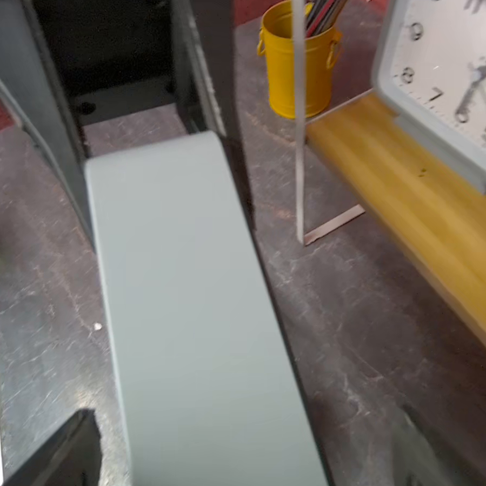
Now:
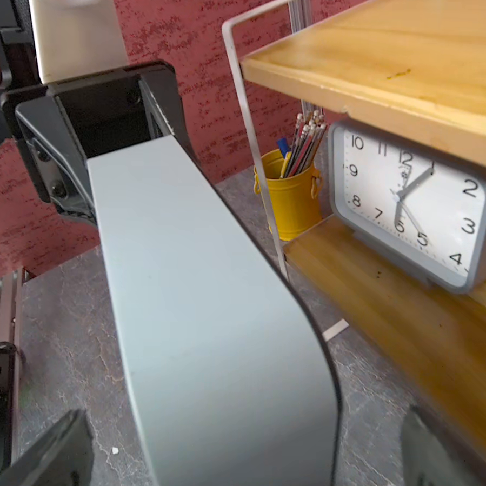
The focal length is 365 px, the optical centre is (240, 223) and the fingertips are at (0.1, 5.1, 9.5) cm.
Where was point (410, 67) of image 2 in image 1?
out of view
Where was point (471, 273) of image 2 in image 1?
out of view
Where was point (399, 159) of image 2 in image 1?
out of view
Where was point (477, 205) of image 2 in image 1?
out of view
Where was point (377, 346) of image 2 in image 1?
[415, 257]
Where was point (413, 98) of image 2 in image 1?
out of view
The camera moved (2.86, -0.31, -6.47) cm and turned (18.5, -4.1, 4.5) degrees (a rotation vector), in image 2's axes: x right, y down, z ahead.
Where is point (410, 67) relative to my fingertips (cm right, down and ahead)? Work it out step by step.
In image 1: out of view, so can't triangulate
Estimated depth ≈ 17.6 cm
Right of the camera ≈ 8.2 cm
Down from the camera ≈ -7.0 cm
Offset = (right, down, depth) − fingertips = (8.2, -7.0, 17.6) − (0.1, 5.1, 9.5) = (8.1, -12.1, 8.1) cm
Would the fingertips close on that exact spot? no
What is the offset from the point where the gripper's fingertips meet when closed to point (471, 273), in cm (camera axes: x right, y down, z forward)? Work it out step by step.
In image 1: out of view, so can't triangulate
Estimated depth ≈ 25.0 cm
Right of the camera ≈ 15.8 cm
Down from the camera ≈ 3.2 cm
Offset = (right, down, depth) − fingertips = (15.8, 3.2, 25.0) − (0.1, 5.1, 9.5) = (15.7, -1.9, 15.5) cm
Would the fingertips close on that exact spot? no
